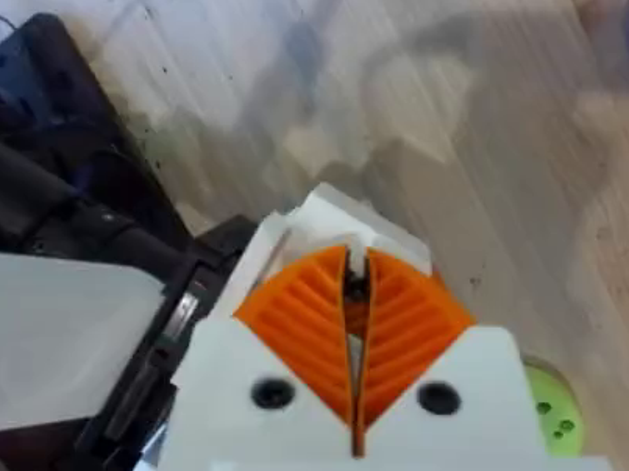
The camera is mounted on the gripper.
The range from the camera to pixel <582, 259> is 35 cm.
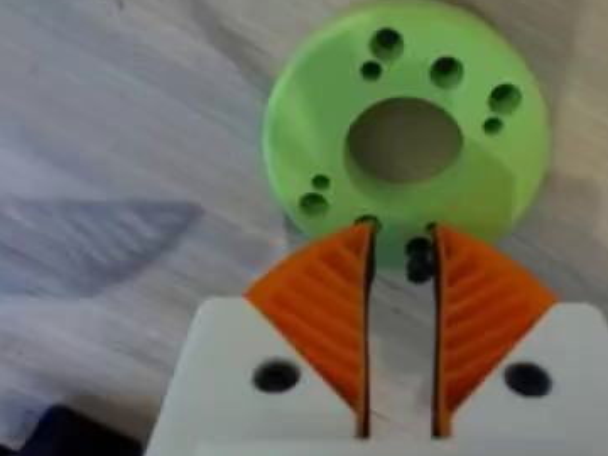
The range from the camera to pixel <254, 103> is 21 cm.
